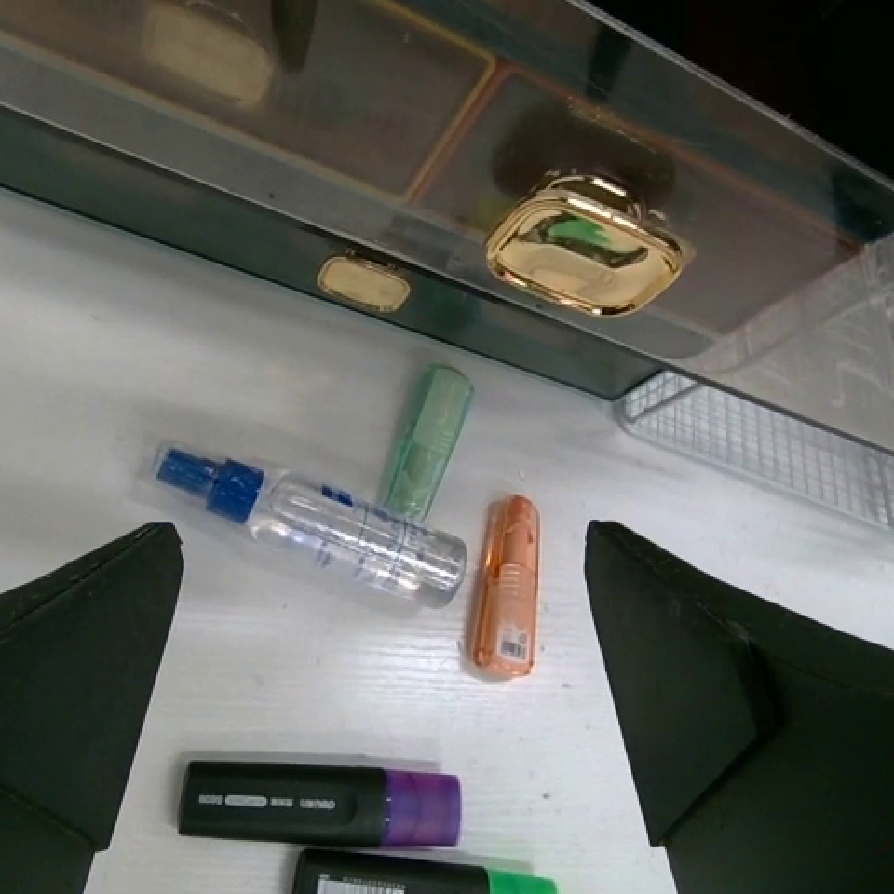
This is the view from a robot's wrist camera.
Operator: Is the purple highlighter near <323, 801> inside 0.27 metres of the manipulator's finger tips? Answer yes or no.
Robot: Yes.
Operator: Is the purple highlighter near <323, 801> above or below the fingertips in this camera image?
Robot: Below.
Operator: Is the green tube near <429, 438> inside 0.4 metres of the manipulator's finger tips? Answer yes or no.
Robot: Yes.
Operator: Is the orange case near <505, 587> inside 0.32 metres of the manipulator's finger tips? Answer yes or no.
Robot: Yes.
